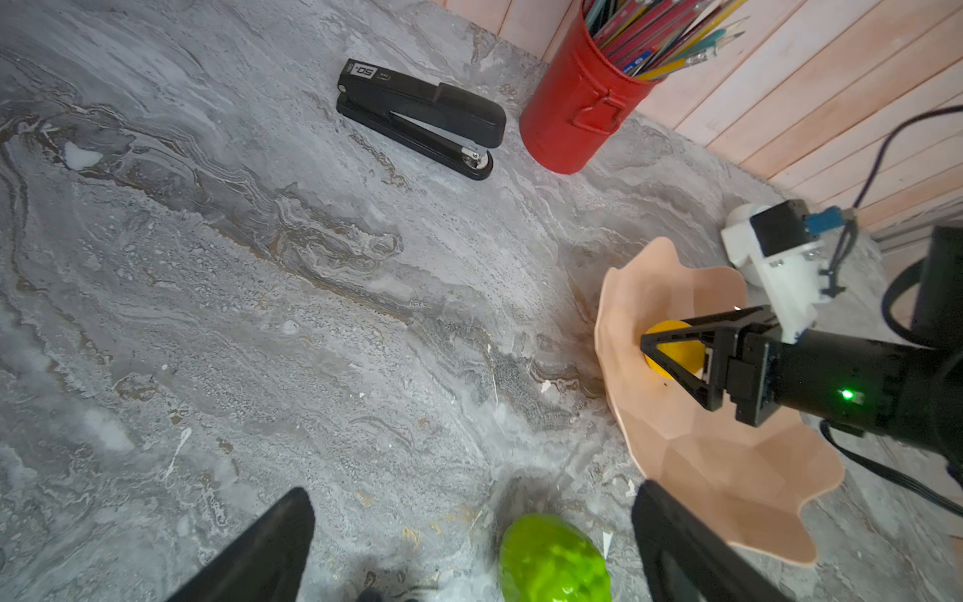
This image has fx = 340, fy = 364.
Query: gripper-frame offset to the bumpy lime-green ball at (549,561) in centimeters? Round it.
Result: Right by 5cm, down by 14cm and forward by 6cm.
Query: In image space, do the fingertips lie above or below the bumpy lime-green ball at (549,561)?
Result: Above.
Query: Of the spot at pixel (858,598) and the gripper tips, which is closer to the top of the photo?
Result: The gripper tips.
